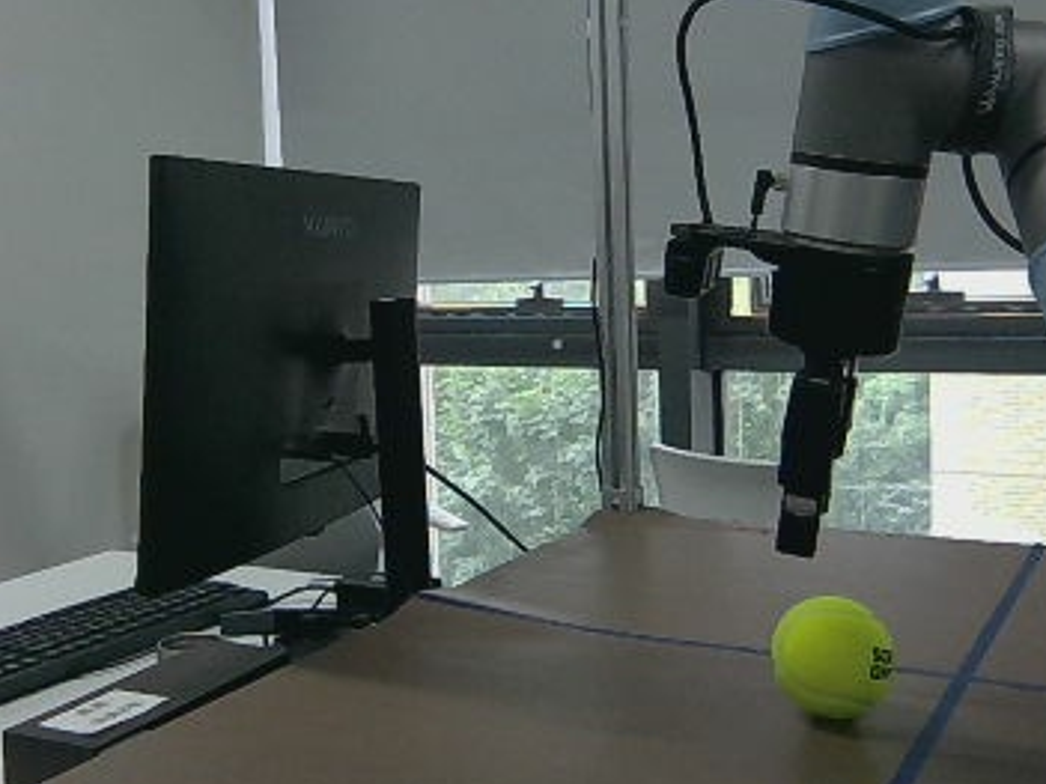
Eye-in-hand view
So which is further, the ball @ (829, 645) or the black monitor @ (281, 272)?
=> the black monitor
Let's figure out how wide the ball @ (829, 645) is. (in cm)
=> about 6.5 cm
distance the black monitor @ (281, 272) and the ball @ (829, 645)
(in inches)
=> about 21.5 in
